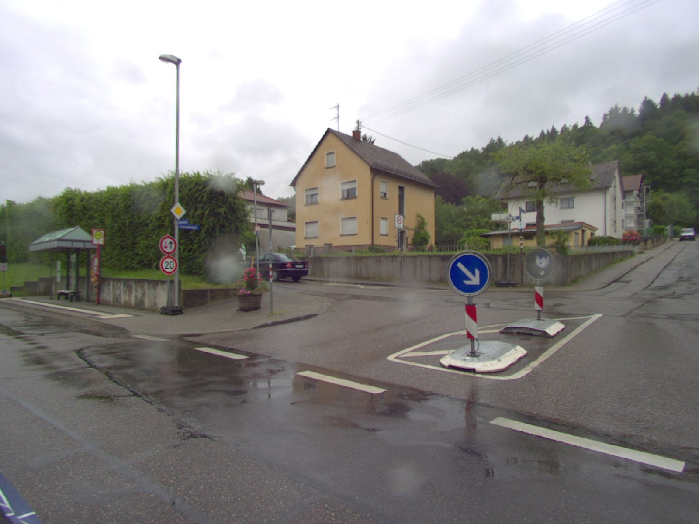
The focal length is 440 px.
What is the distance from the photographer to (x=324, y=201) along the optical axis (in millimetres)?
35140

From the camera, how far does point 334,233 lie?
34.3 metres

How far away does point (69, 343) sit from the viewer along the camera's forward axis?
8.79 metres

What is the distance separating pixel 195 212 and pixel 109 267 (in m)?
9.19

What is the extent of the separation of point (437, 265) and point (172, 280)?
1131cm

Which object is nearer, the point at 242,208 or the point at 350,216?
the point at 242,208

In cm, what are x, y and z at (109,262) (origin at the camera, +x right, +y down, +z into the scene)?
(-1234, 2, 2208)

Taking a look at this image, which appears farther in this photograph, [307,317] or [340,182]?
[340,182]

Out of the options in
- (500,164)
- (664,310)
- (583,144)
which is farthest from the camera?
(500,164)

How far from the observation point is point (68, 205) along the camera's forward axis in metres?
24.2

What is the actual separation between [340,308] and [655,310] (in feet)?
27.1

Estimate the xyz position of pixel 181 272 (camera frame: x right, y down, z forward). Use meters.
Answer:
(-6.57, 0.40, 16.86)

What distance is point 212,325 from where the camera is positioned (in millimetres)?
11388

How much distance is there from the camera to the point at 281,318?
37.5ft

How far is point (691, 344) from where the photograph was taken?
740 centimetres

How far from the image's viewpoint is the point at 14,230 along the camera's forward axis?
31094 mm

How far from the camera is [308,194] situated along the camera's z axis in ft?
120

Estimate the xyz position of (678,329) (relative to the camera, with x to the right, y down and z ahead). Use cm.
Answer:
(629, 126, 856)

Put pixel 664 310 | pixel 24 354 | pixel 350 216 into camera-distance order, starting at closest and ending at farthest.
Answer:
pixel 24 354 → pixel 664 310 → pixel 350 216

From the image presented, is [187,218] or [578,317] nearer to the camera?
[578,317]

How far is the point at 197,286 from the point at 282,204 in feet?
117

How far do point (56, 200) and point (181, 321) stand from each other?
1870 cm

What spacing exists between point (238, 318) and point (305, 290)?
6.50 metres
